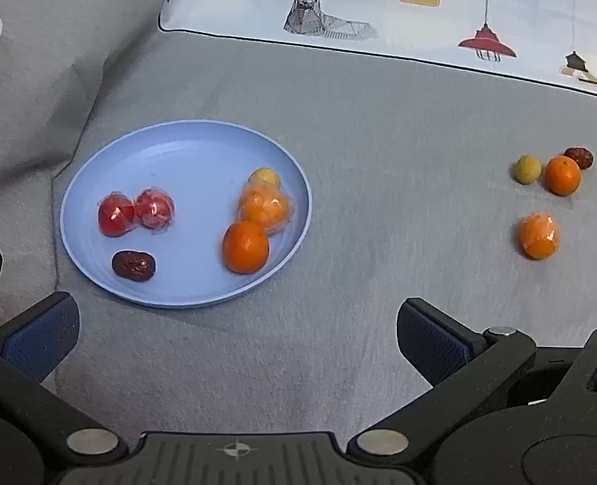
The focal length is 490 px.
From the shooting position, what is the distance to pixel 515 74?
1.836 feet

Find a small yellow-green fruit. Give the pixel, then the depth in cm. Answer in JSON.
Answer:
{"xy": [264, 176], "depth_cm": 39.9}

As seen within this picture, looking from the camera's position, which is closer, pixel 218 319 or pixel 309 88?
pixel 218 319

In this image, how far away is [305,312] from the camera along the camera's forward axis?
1.140 feet

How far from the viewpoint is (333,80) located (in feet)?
1.765

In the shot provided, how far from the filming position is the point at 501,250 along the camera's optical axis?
0.386 m

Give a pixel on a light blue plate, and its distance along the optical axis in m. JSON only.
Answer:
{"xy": [176, 164], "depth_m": 0.427}

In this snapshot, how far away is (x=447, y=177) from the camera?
44.2 centimetres

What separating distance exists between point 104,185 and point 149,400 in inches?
7.76

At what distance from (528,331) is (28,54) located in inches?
18.11

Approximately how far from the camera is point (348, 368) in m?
0.320

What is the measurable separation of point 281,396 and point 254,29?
0.490m

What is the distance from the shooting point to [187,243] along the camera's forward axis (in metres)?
0.377

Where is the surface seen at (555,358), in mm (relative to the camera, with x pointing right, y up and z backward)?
(52, -24, -88)

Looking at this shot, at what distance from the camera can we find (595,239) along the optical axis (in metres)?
0.392

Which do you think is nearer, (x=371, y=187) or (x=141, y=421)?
(x=141, y=421)

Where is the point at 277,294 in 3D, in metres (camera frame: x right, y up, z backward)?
(-0.015, -0.038, -0.356)

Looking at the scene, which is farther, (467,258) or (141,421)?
(467,258)

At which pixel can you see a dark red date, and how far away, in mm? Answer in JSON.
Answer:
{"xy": [132, 265], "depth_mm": 342}

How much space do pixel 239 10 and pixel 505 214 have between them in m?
0.460
